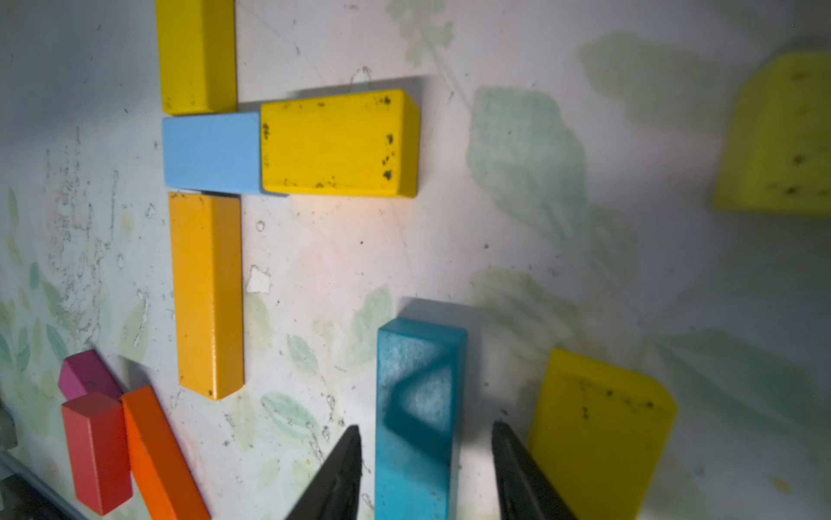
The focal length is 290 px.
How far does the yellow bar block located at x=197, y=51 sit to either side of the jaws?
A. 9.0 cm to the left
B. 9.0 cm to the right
A
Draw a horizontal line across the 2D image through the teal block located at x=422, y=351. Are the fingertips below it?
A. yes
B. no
A
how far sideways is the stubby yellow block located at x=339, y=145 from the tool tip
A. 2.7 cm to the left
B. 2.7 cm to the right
A
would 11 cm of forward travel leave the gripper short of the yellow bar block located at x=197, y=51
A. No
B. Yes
A
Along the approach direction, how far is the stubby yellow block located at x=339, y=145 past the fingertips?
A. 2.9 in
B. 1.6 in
B
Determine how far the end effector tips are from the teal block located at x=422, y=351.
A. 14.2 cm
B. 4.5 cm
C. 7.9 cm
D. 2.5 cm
D
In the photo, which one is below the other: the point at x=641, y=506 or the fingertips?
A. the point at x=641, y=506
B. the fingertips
A
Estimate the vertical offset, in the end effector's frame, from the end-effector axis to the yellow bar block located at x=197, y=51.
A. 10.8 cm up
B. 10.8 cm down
A
